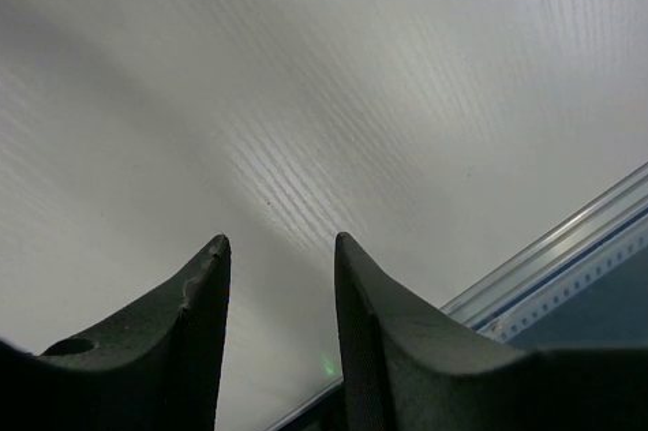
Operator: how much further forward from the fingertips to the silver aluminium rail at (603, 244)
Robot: 0.15 m
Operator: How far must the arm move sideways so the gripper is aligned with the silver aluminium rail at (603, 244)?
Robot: 0.26 m to the right
